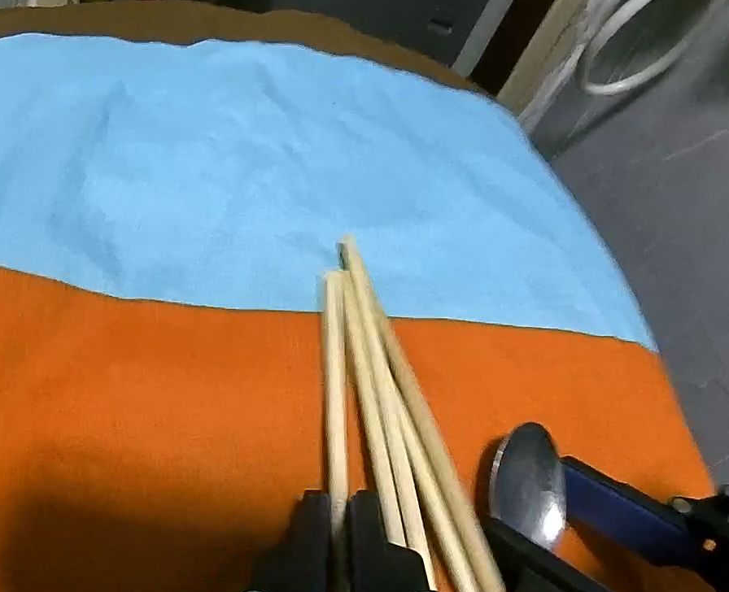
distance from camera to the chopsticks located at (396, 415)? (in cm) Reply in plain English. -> The chopsticks located at (396, 415) sits 13.5 centimeters from the camera.
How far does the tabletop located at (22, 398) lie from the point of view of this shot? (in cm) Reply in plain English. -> In camera coordinates, the tabletop located at (22, 398) has a depth of 9.8 centimeters.
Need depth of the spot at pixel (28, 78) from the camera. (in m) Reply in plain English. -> In camera coordinates, the spot at pixel (28, 78) has a depth of 0.159 meters.
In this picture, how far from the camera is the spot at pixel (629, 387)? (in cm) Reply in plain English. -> Seen from the camera, the spot at pixel (629, 387) lies at a depth of 19.6 centimeters.
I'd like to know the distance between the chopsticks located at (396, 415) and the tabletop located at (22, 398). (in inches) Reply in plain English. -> The tabletop located at (22, 398) lies at a distance from the chopsticks located at (396, 415) of about 3.9 inches.
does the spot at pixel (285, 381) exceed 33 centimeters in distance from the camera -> No.
